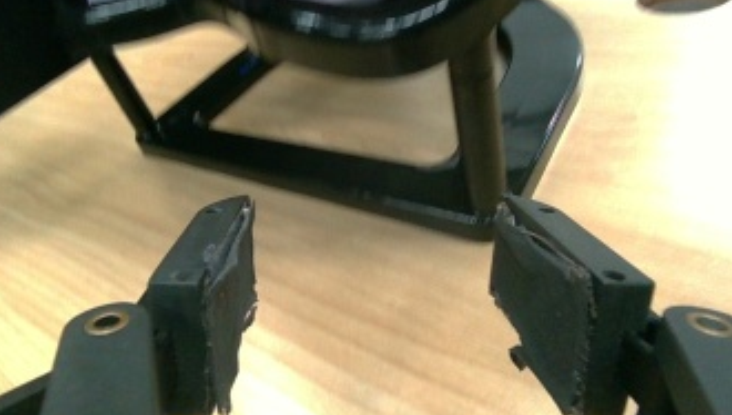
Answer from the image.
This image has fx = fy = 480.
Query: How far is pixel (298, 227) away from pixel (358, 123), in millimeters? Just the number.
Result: 88
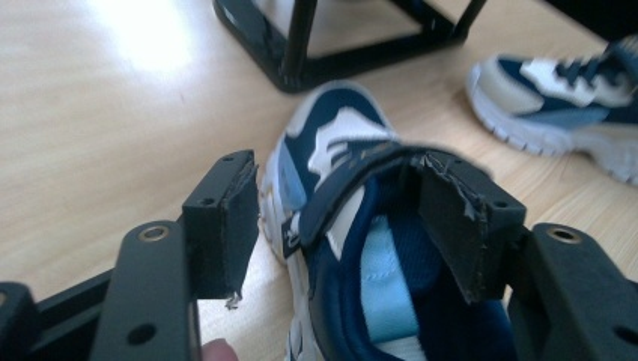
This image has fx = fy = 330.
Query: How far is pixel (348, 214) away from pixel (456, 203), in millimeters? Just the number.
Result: 40
